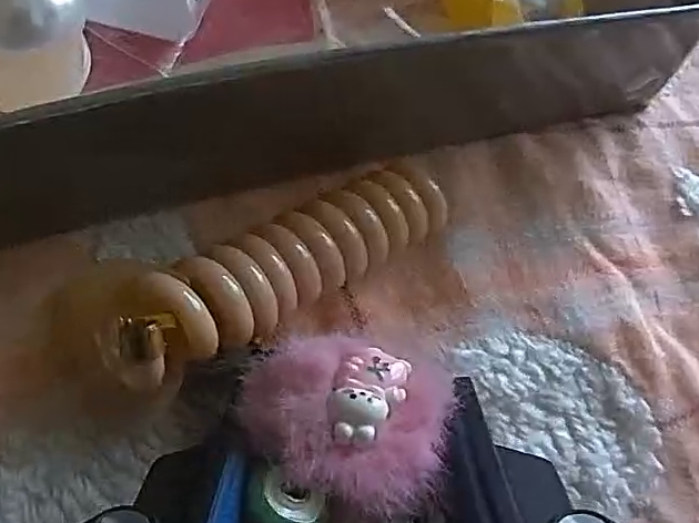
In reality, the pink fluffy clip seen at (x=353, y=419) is 3.2 centimeters wide.
